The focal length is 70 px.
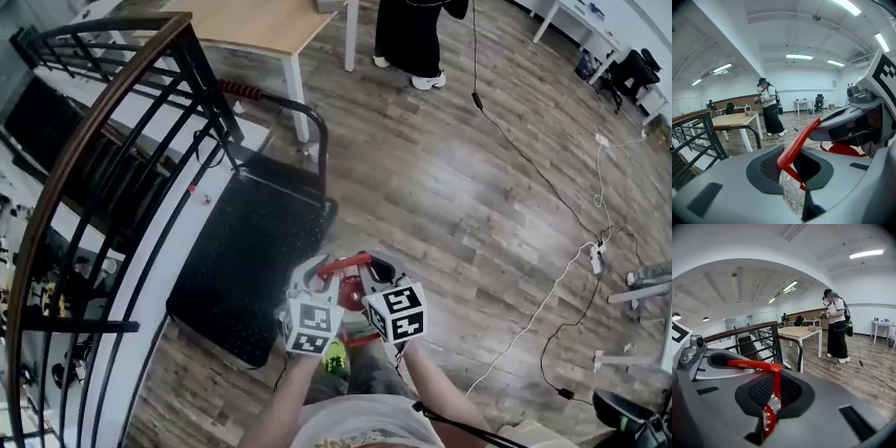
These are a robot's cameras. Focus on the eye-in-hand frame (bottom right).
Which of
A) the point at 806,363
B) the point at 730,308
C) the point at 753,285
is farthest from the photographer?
the point at 730,308

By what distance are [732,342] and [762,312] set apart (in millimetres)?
3992

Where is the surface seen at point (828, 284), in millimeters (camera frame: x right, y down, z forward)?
(1890, -2109, 2087)

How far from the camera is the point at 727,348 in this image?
0.72 metres

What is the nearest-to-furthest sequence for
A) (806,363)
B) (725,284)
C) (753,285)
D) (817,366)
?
1. (817,366)
2. (806,363)
3. (725,284)
4. (753,285)

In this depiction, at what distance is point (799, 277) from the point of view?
9.458ft

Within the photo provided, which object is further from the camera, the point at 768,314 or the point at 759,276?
the point at 768,314

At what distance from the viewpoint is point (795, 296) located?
503.3cm

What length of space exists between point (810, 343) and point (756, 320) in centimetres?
551.6

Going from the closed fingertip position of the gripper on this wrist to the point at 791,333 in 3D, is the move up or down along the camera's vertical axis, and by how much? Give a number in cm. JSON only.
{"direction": "up", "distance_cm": 9.7}

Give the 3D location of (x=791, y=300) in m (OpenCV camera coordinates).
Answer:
(0.729, -3.180, 5.443)

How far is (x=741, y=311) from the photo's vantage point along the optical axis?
5447mm

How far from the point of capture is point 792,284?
10.204 ft

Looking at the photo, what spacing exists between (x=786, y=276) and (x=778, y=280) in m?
0.56

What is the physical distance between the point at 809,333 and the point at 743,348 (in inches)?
232.78

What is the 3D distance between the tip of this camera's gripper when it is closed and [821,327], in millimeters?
1535

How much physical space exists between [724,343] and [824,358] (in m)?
7.72

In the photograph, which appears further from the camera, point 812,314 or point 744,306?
point 744,306

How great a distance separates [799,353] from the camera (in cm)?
52.0

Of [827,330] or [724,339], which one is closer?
[827,330]

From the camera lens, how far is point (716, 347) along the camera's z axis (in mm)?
4353

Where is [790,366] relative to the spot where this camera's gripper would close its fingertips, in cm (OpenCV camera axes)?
(16.9, 58.0, 118.8)

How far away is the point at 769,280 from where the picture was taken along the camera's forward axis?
317.2cm

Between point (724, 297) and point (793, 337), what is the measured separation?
20.614 ft

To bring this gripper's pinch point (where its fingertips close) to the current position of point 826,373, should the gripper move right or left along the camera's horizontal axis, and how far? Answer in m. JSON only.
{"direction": "right", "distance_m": 0.814}

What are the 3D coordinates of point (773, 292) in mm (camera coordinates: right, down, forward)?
(-798, -3605, 4764)

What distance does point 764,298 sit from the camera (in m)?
5.75
